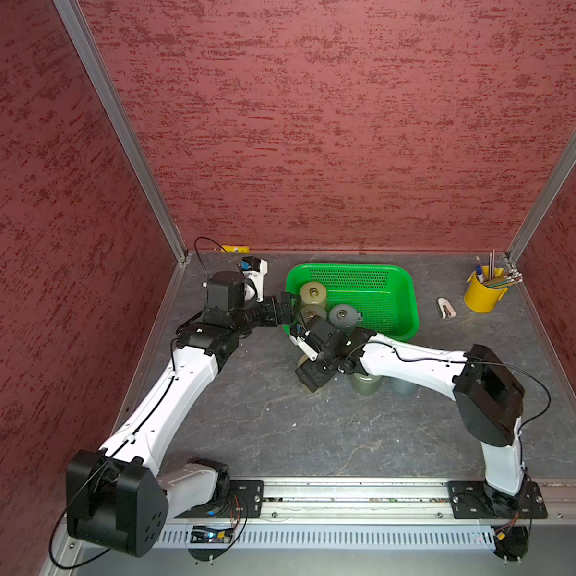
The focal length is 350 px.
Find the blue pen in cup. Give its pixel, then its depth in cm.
(479, 270), 103.2 cm
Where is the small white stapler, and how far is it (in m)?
(443, 303), 1.072 m
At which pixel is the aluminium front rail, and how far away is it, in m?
(358, 502), 0.768 m
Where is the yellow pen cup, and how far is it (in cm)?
(484, 296), 103.1 cm
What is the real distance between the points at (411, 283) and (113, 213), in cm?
83.0
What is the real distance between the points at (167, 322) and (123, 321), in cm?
14.6
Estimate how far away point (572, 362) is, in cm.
97.7
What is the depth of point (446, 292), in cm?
114.1
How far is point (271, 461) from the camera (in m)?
0.810
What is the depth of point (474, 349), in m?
0.526
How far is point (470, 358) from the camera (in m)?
0.517
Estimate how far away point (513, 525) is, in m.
0.728
